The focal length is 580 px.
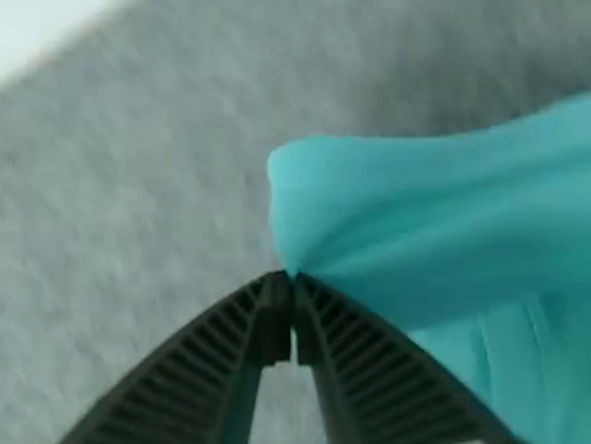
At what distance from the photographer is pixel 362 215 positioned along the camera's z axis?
0.152m

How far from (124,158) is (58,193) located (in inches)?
1.69

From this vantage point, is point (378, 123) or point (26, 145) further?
point (26, 145)

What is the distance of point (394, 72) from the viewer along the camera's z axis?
10.69 inches

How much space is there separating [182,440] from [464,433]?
0.133 feet

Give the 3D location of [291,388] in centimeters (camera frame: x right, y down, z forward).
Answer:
(-0.2, 7.3, 25.9)

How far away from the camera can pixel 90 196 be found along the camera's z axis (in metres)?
0.313

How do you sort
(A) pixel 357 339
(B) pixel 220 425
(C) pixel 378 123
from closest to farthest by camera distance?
(B) pixel 220 425 < (A) pixel 357 339 < (C) pixel 378 123

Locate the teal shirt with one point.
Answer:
(493, 216)

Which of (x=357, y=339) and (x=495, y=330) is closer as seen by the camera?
(x=357, y=339)

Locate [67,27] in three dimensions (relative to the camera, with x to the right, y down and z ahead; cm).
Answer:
(-13.2, -11.3, 33.7)

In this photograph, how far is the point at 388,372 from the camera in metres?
0.098

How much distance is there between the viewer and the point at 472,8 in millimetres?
266

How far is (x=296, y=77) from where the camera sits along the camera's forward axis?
11.34 inches

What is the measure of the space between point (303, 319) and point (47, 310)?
0.227 metres

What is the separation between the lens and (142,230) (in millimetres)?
299

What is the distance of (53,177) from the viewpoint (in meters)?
0.324

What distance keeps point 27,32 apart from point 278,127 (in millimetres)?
160
